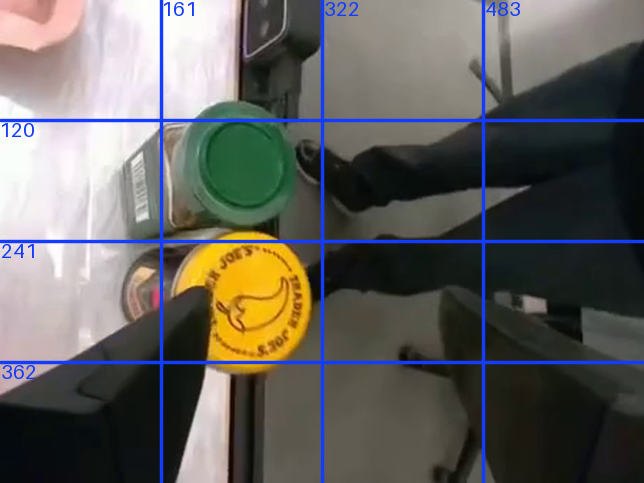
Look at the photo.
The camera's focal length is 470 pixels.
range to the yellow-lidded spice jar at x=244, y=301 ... 5.7 in
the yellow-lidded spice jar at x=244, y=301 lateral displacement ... Left 0.9 in
